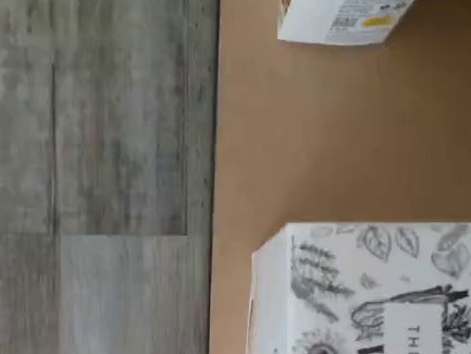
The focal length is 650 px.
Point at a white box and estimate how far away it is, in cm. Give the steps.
Location: (314, 14)
Opposite edges: (279, 16), (401, 16)
Size in pixels = 401 - 279 = 122 px
Physical size ≈ 5.9 cm
Depth = focal length × physical size / size in pixels = 650 × 5.9 / 122 = 31.4 cm
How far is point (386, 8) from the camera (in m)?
0.307
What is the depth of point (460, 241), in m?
0.171
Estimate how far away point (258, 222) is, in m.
0.354
